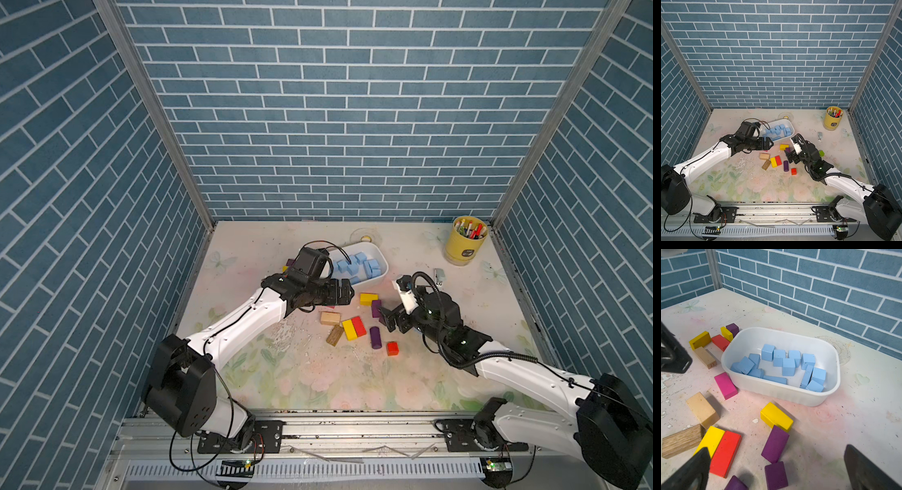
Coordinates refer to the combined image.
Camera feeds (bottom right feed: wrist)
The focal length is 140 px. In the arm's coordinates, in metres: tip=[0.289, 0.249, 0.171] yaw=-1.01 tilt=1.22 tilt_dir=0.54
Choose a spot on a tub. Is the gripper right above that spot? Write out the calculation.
Tub: pixel (779, 393)
Where the gripper would land: (769, 481)
Gap right in the image ≈ 0.017 m
Gap up in the image ≈ 0.136 m
Image right, in the arm's axes = (cos(yaw), sin(yaw)) = (cos(-1.01), sin(-1.01)) = (0.532, -0.847)
Image up, in the arm's axes = (-sin(yaw), cos(yaw)) = (0.847, 0.532)
Move = gap right · image right + gap up · image up = 0.017 · (0.532, -0.847) + 0.136 · (0.847, 0.532) = (0.124, 0.058) m
New position = tip + move = (0.289, 0.249) + (0.124, 0.058) = (0.413, 0.307) m
Distance to move = √(0.124² + 0.058²) = 0.137 m
Lined up (within 0.02 m)? 0.137 ≥ 0.02, so no
